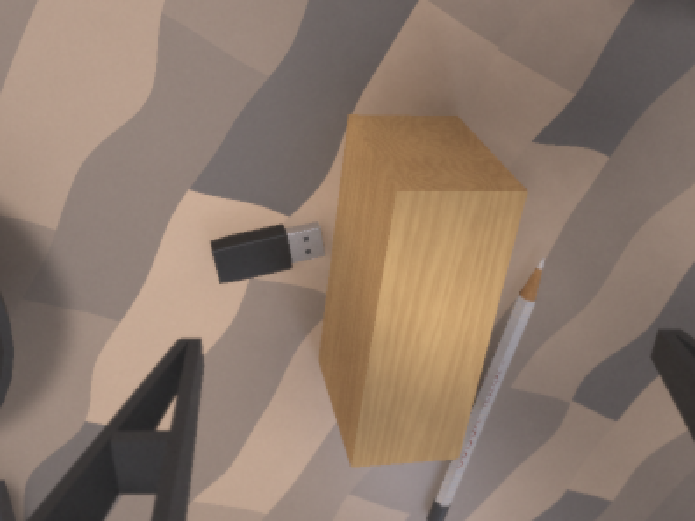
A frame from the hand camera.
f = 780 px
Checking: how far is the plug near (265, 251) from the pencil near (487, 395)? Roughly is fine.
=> Around 121 mm, point to point.
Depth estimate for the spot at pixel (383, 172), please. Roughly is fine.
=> The spot at pixel (383, 172) sits about 216 mm away.
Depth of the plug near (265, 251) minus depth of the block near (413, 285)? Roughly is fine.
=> By about 38 mm.
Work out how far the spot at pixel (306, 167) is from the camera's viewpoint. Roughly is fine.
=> Close to 257 mm.
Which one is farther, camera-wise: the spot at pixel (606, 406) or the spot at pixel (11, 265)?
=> The spot at pixel (606, 406) is deeper.
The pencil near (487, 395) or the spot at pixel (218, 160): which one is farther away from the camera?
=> It would be the pencil near (487, 395).
